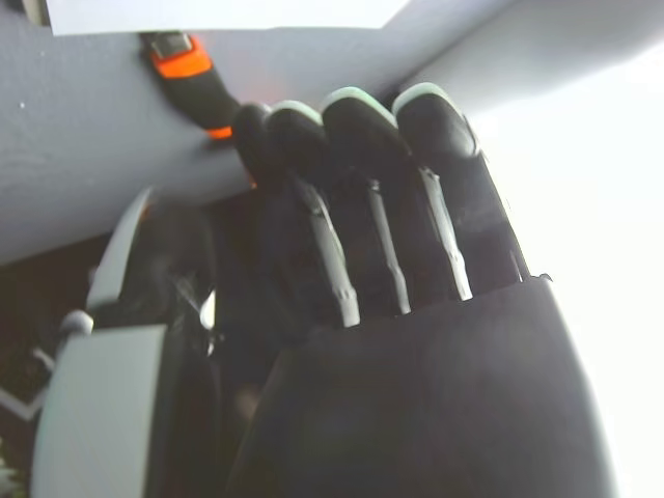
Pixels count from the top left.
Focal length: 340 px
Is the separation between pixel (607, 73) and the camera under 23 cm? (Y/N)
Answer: N
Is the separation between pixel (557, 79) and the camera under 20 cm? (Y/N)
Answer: N
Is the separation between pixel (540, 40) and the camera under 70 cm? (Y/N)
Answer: Y
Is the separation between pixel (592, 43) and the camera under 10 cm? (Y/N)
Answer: N
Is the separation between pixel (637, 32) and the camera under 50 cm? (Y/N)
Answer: Y
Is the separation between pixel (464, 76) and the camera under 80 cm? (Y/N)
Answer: Y
